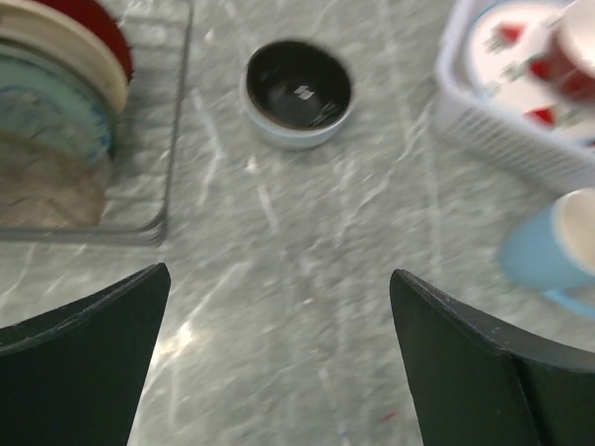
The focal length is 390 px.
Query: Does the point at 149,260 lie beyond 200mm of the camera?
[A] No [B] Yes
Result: B
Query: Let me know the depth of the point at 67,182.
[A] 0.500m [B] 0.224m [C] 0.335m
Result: C
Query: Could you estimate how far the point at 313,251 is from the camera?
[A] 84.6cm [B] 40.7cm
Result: B
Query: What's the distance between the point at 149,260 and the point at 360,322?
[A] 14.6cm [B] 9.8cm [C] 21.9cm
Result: C
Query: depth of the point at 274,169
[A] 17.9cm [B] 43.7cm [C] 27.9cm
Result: B
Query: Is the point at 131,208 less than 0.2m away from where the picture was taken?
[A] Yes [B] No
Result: B
